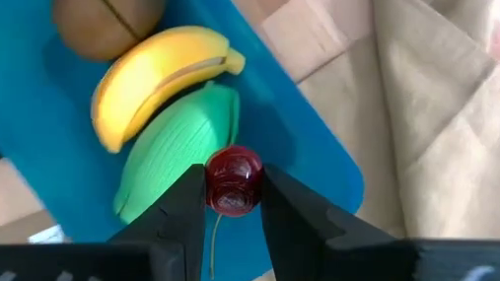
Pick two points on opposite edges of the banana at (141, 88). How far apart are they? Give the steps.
Actual size ≈ 8.8 cm
Endpoints: (92, 121), (222, 36)
Size in the image = sqrt((222 - 92)^2 + (121 - 36)^2) = 155 px
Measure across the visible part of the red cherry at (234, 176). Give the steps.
Actual size ≈ 2.2 cm
Endpoints: (234, 146), (234, 216)
Size in the image = 216 - 146 = 70 px
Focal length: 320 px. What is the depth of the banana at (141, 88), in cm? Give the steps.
Depth = focal length * actual size / size in the image = 320 * 8.8 / 155 = 18.2 cm
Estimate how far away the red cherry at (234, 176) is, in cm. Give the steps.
Depth = focal length * actual size / size in the image = 320 * 2.2 / 70 = 10.1 cm
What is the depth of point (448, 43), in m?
0.170
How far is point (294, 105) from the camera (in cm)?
19.4
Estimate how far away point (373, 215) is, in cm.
20.3
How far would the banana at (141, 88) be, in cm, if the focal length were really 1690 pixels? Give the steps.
Depth = focal length * actual size / size in the image = 1690 * 8.8 / 155 = 95.9 cm
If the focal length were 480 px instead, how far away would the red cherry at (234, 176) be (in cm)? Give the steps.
Depth = focal length * actual size / size in the image = 480 * 2.2 / 70 = 15.1 cm
